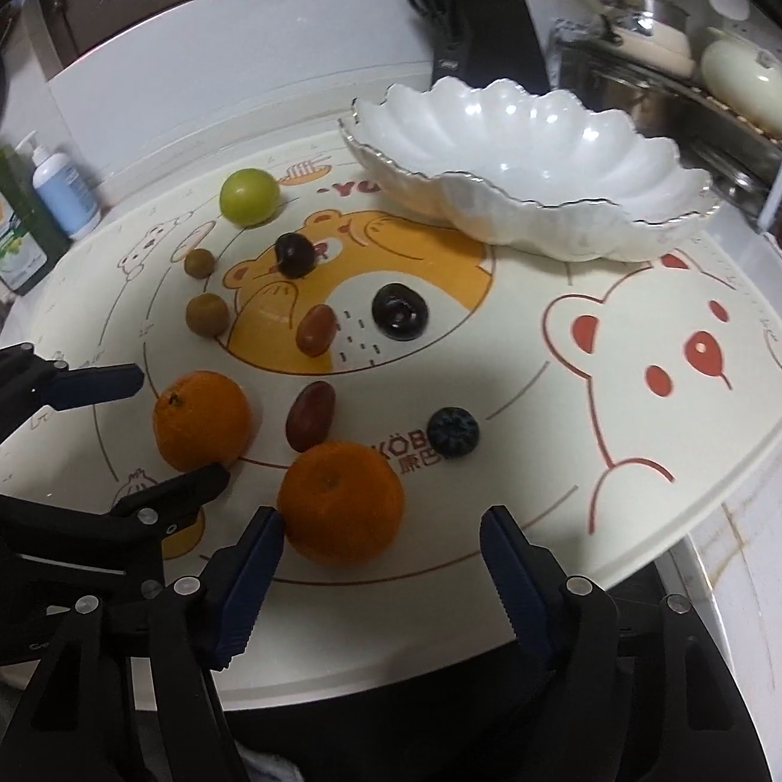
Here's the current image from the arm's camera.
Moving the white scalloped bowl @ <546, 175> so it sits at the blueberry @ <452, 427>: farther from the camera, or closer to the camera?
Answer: closer
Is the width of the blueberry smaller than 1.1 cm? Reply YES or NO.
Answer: NO
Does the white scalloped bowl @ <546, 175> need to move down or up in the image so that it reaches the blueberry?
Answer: down
